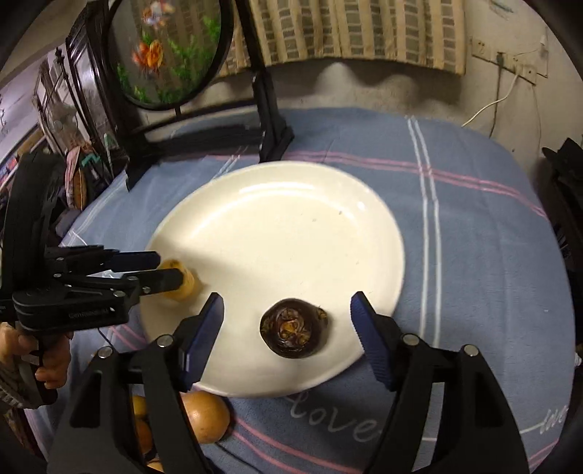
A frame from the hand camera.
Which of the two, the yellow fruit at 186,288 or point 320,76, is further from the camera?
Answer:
Point 320,76
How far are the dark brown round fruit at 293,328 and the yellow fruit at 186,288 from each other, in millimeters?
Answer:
105 mm
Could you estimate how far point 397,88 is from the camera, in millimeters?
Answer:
652 mm
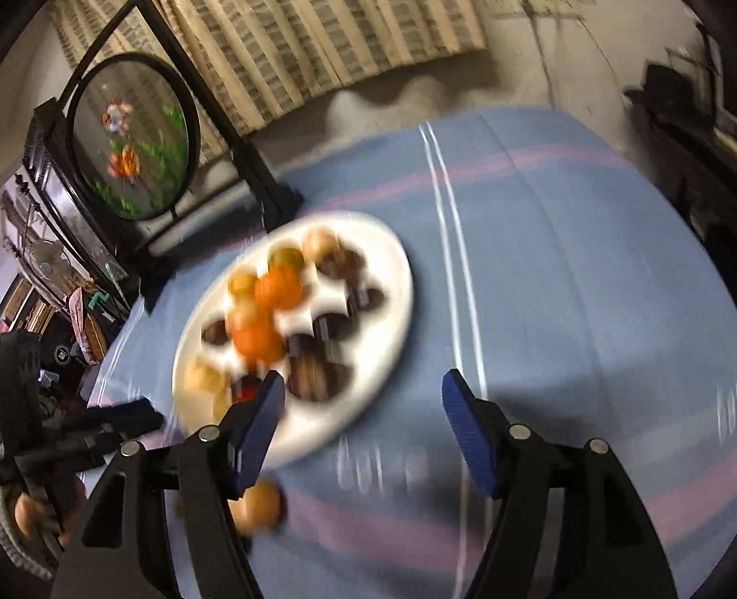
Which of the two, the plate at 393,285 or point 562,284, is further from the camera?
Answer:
The plate at 393,285
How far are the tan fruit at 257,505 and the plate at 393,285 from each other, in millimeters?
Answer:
185 mm
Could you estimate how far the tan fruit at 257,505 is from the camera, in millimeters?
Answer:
145 mm
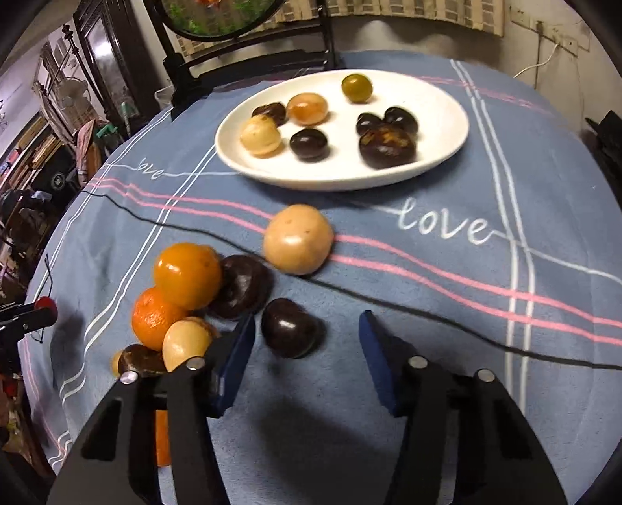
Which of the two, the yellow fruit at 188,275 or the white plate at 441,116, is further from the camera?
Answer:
The white plate
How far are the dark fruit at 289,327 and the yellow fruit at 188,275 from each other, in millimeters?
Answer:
57 mm
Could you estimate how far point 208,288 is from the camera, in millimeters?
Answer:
116 mm
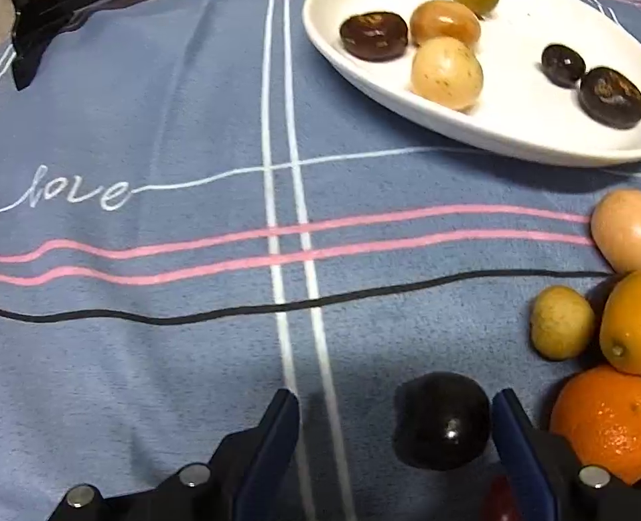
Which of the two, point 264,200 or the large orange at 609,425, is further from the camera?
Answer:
Point 264,200
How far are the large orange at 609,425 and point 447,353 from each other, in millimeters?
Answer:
65 mm
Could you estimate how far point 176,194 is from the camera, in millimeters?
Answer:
189 mm
